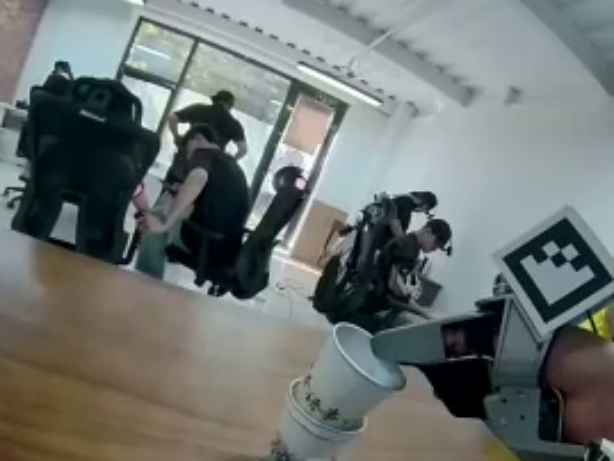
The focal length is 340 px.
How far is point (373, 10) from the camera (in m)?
2.918
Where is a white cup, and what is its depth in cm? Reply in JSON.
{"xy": [350, 382], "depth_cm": 24.4}
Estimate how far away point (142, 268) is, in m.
2.176
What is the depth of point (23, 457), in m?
0.218
